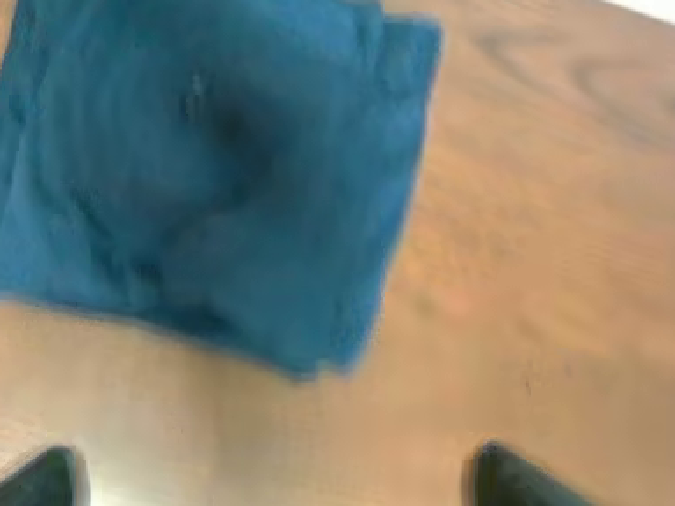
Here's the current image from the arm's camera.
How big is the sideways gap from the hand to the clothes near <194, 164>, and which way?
46 millimeters left
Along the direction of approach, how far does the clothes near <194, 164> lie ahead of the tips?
241 millimeters
